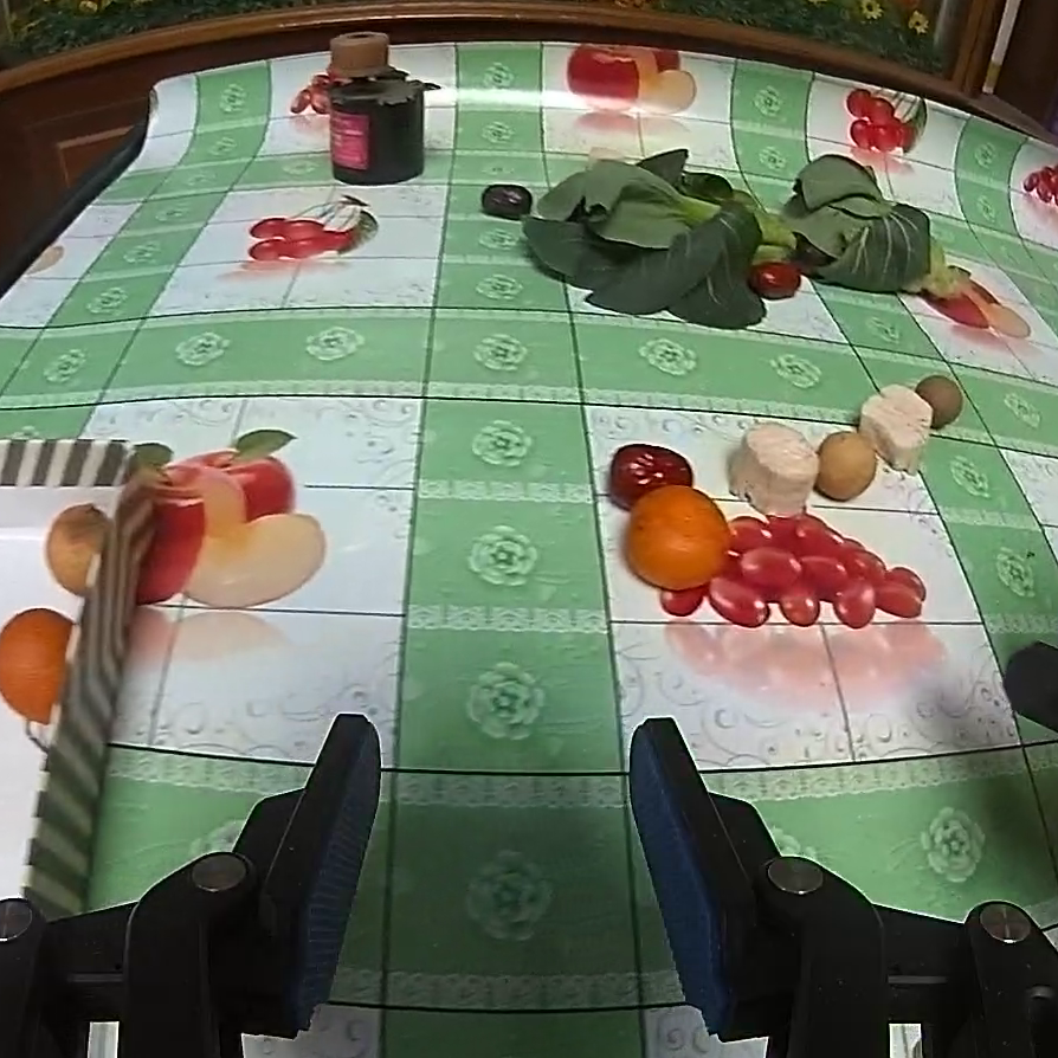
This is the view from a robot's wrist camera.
**Question:** In the wrist camera image, does the tangerine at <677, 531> need to be moved right or left to be at the brown round fruit at <940, 392>?
**Answer:** Right

**Question:** Based on the photo, is the tangerine too wide to grip with fingers that open to 0.02 m?
**Answer:** Yep

